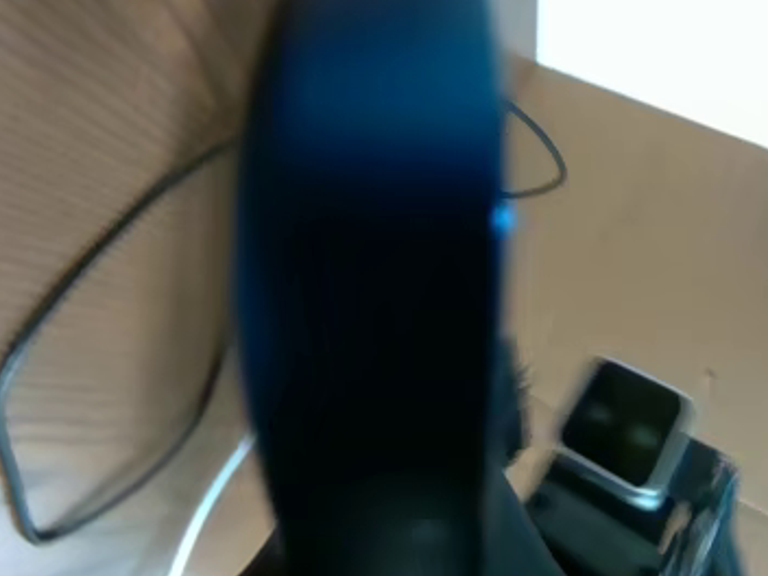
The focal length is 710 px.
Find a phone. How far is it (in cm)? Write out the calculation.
Position in the image: (622, 435)
Opposite edges: (572, 406), (679, 459)
Apparent size = sqrt((679 - 572)**2 + (459 - 406)**2) = 119 px
Real size ~ 4.1 cm
Distance from the camera = focal length * real size / apparent size = 710 * 4.1 / 119 = 24.5 cm
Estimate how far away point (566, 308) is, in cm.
89.2
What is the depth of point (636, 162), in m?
0.911
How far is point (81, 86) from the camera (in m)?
0.237
